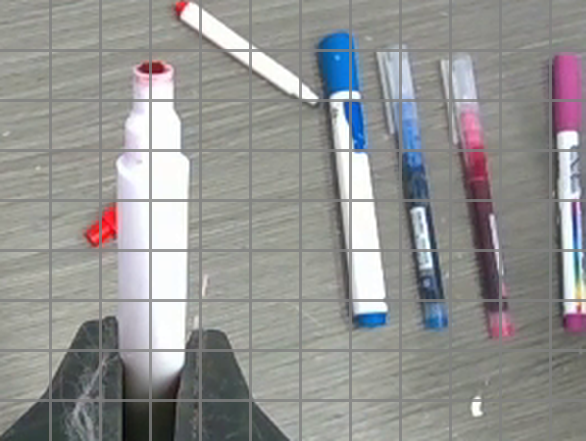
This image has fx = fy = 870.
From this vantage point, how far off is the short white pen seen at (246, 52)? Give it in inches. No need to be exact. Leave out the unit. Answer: 17
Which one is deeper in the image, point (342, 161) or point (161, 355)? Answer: point (342, 161)
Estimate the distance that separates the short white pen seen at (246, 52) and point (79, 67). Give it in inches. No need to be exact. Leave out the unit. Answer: 3
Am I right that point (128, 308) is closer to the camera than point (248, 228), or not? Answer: Yep
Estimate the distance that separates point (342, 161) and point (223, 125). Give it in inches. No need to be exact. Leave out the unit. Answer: 2
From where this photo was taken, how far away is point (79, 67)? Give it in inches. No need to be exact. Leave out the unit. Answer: 16
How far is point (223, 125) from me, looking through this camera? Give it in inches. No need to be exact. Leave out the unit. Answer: 17
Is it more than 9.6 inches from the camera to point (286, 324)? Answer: Yep
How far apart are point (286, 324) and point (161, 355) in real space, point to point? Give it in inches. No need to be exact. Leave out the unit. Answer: 11
